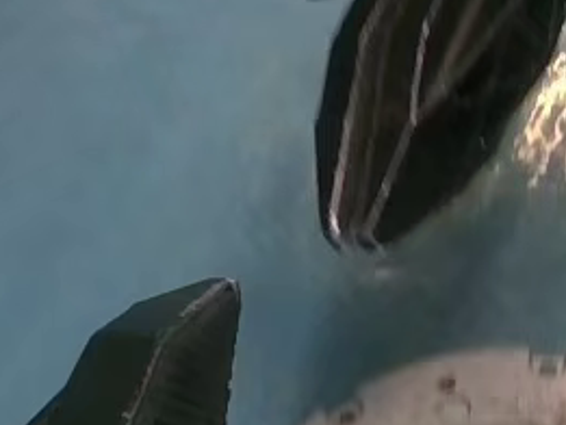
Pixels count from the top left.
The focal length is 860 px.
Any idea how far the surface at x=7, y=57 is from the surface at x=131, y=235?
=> 10 cm.
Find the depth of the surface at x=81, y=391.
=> 8 cm.
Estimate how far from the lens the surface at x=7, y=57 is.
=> 30 cm.
